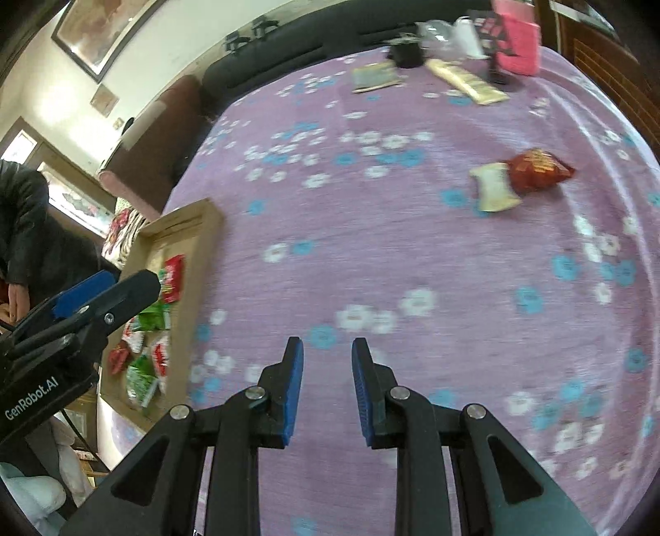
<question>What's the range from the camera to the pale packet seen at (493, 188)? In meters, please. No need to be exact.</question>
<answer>0.17 m.</answer>
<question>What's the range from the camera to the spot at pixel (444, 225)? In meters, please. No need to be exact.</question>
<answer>0.19 m.</answer>
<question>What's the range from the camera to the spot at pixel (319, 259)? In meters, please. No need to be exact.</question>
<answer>0.23 m.</answer>
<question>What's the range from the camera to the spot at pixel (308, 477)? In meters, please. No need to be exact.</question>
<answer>0.15 m.</answer>
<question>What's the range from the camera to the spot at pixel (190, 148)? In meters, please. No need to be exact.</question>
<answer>1.16 m.</answer>
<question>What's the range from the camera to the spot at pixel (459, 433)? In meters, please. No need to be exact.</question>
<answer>0.06 m.</answer>
